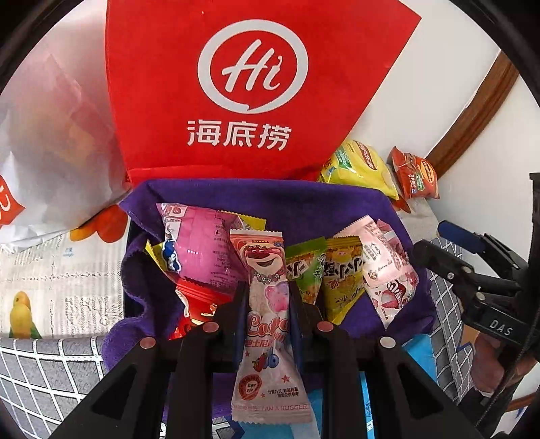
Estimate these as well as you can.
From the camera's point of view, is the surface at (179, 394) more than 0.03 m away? yes
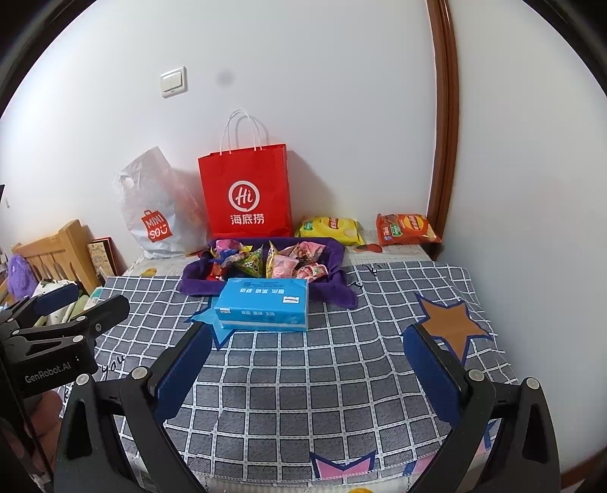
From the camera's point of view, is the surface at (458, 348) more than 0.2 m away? yes
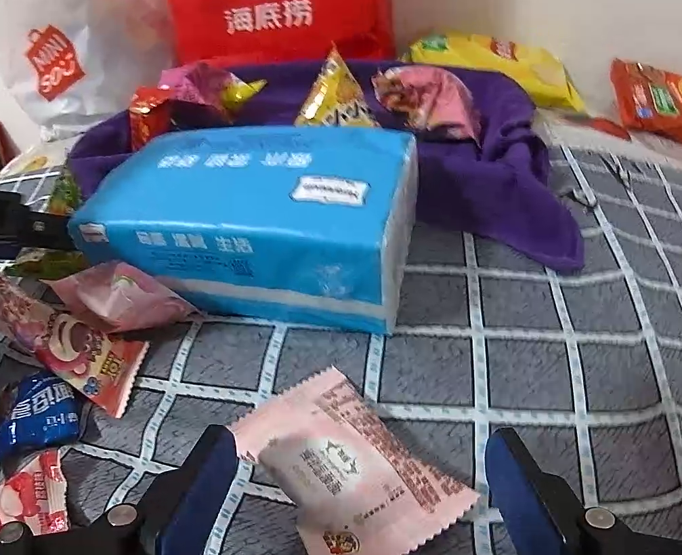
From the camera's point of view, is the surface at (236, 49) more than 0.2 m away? yes
